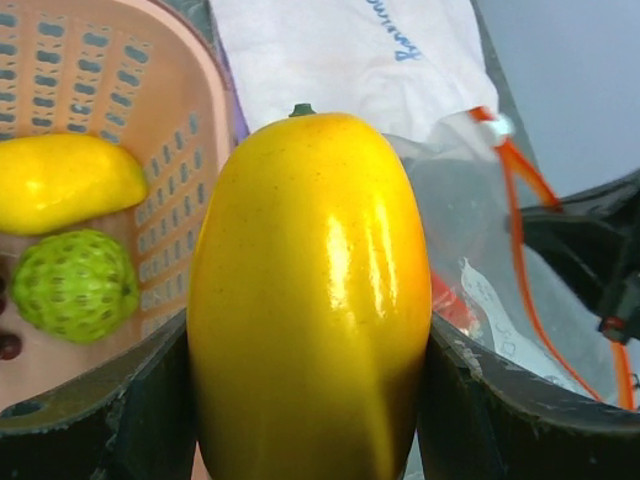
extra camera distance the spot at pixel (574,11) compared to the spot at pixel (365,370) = 607 mm
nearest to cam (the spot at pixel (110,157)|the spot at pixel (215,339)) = the spot at pixel (215,339)
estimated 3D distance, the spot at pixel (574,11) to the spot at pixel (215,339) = 798 mm
